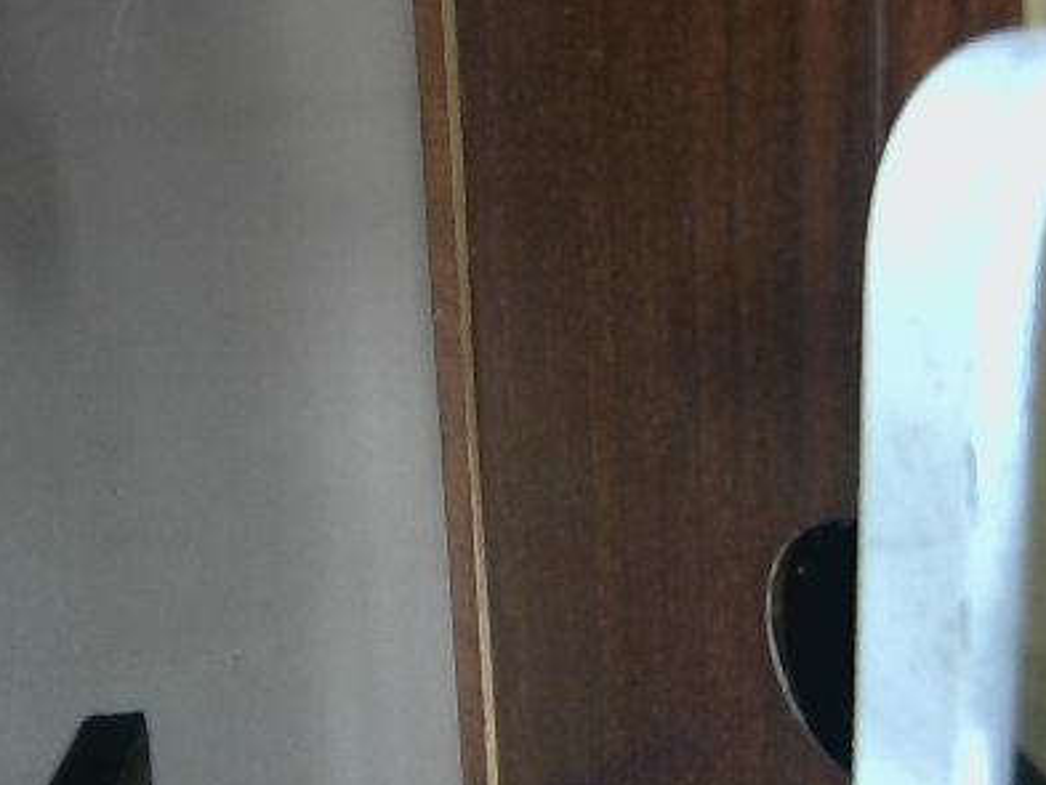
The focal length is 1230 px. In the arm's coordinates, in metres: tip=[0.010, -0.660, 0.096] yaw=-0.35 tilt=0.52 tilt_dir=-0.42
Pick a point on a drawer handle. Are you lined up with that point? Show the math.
Drawer handle: at (935, 445)
Where the gripper would land: (241, 521)
Gap right in the picture: about 0.007 m
Gap up in the picture: about 0.051 m
Picture right, in the arm's axes = (cos(yaw), sin(yaw)) = (cos(-0.35), sin(-0.35)) = (0.939, -0.343)
Picture up, in the arm's axes = (-sin(yaw), cos(yaw)) = (0.343, 0.939)
Move = gap right * picture right + gap up * picture up = 0.007 * (0.939, -0.343) + 0.051 * (0.343, 0.939) = (0.024, 0.045) m
New position = tip + move = (0.010, -0.660) + (0.024, 0.045) = (0.034, -0.615) m
Distance to move = sqrt(0.024^2 + 0.045^2) = 0.051 m
Lined up (within 0.02 m)? 0.051 >= 0.02, so no
